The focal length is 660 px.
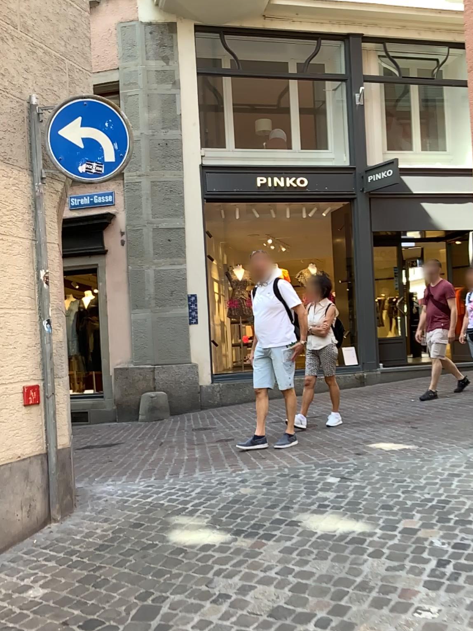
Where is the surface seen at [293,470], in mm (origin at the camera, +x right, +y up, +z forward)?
(411, -1105, 4682)

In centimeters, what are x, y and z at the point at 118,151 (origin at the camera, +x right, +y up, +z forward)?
(-76, 105, 432)

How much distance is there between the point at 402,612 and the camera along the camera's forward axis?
103 inches

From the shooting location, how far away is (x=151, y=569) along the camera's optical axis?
334 cm

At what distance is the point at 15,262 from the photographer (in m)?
4.04

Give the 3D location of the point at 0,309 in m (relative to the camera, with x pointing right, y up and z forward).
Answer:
(-1.38, 0.03, 3.90)

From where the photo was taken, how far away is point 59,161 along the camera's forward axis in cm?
429

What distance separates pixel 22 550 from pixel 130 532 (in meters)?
0.61

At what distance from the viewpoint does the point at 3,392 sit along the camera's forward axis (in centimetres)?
388

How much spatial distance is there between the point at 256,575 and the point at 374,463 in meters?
1.73

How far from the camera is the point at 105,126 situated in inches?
169

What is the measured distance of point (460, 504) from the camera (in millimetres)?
3692

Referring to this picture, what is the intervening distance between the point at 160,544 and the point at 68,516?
92cm

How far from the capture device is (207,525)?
3.80m

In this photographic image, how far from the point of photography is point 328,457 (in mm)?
4889
